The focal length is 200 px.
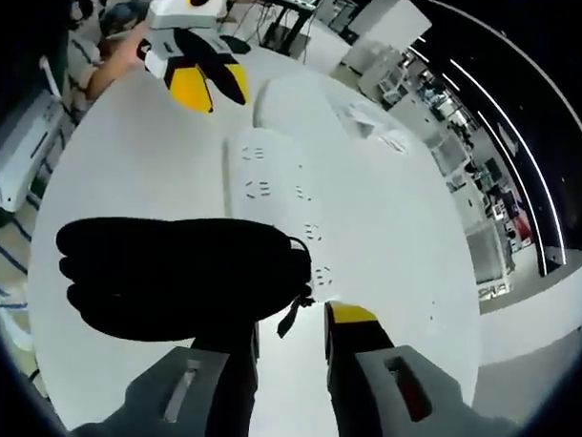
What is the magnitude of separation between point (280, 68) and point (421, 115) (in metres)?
2.477

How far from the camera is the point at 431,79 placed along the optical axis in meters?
3.045

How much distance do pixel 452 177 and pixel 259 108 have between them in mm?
2208

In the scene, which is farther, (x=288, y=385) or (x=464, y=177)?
(x=464, y=177)

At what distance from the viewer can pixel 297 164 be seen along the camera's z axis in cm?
25.1

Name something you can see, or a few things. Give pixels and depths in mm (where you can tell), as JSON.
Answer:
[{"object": "coiled black charger cord", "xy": [176, 274]}, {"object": "power strip", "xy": [275, 194], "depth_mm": 213}]

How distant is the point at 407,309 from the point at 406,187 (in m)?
0.296

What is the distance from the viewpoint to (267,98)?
316 mm

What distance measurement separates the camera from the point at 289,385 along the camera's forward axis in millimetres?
157

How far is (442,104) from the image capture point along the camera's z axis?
3.129m

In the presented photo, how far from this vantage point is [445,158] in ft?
5.356

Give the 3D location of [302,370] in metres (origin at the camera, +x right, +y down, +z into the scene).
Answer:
(0.012, 0.163, 0.171)

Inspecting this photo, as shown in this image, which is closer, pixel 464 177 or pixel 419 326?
pixel 419 326

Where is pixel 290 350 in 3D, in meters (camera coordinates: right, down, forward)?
(-0.001, 0.135, 0.175)

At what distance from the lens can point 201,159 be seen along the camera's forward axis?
0.686 ft

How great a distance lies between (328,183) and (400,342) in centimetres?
27.6

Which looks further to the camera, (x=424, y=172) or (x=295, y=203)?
(x=424, y=172)

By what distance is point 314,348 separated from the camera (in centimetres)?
18.6
